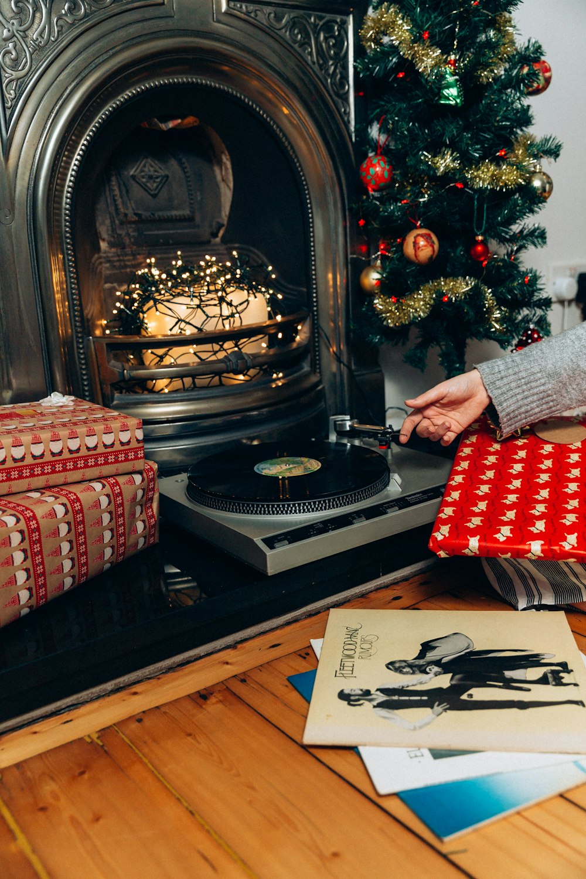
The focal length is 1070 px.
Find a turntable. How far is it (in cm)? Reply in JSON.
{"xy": [306, 495], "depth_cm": 159.1}
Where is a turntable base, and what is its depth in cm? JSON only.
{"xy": [320, 525], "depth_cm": 157.0}
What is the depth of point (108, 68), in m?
1.824
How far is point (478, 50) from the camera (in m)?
1.991
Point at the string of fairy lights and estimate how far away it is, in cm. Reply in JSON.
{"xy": [200, 314], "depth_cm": 205.4}
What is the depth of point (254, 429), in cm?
205.0
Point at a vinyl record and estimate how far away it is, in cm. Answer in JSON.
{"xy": [288, 478], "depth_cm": 165.9}
